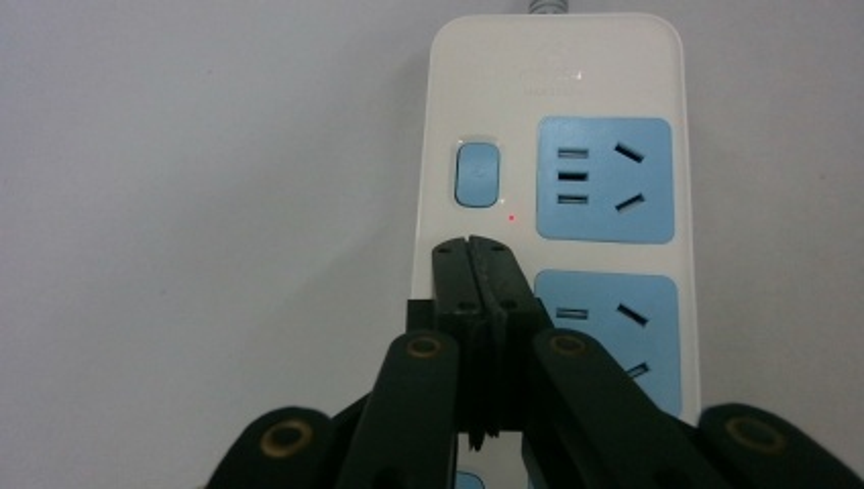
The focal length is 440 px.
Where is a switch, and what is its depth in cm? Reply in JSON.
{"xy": [475, 176], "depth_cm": 12.3}
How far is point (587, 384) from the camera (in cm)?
6.3
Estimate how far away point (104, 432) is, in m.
0.146
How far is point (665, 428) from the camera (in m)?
0.054
